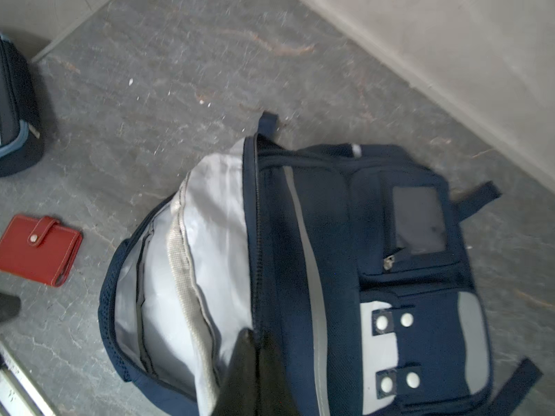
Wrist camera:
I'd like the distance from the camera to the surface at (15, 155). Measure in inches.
Somewhere near 12.1 in.
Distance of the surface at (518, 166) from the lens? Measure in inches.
Maybe 16.4 in.
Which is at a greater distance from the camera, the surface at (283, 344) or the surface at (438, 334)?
I'd go with the surface at (438, 334).
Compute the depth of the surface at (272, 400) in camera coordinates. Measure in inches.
I'd say 2.4 in.
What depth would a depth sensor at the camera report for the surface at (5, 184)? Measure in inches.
12.9 in or so.
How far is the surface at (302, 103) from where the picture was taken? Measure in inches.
I'd say 15.8 in.
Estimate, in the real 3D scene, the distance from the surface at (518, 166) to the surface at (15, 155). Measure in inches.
That's roughly 30.7 in.
